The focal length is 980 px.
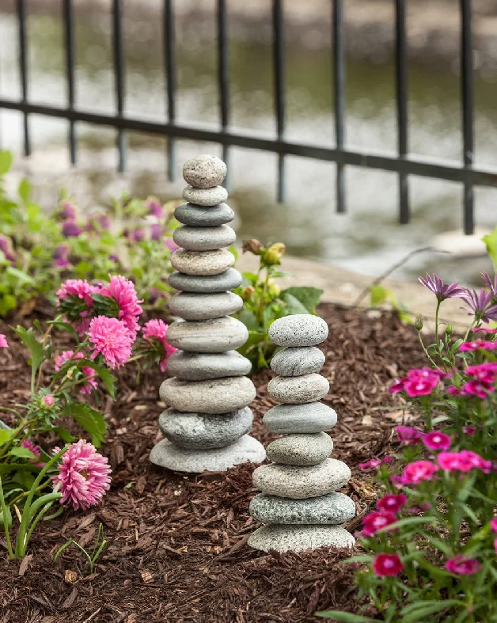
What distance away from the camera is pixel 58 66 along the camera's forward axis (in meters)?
9.99

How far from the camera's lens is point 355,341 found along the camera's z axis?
12.4 feet

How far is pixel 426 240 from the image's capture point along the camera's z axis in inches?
230

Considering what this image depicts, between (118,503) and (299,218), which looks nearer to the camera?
(118,503)

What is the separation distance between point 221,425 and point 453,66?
650cm

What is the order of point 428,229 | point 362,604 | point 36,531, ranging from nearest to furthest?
point 362,604 < point 36,531 < point 428,229

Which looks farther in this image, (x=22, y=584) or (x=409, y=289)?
(x=409, y=289)

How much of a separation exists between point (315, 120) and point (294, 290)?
4.52 meters

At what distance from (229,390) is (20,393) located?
36.4 inches

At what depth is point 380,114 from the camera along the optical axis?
7871 mm

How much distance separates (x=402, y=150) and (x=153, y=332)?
211 centimetres

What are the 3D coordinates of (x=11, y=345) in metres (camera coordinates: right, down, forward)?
(-0.94, 0.13, 3.89)

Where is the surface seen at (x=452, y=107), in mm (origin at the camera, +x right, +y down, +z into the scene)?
(1597, -1600, 7718)

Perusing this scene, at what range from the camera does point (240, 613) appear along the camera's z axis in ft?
7.21

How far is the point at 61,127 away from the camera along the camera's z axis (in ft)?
29.8

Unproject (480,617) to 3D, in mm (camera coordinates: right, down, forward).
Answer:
(457, 603, 1938)

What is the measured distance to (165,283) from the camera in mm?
4231

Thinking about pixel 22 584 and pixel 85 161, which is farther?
pixel 85 161

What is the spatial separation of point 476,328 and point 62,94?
7.83 m

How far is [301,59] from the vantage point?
9.38 m

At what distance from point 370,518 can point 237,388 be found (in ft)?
3.62

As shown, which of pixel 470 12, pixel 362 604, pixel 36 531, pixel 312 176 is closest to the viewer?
pixel 362 604

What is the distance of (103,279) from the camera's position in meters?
4.19
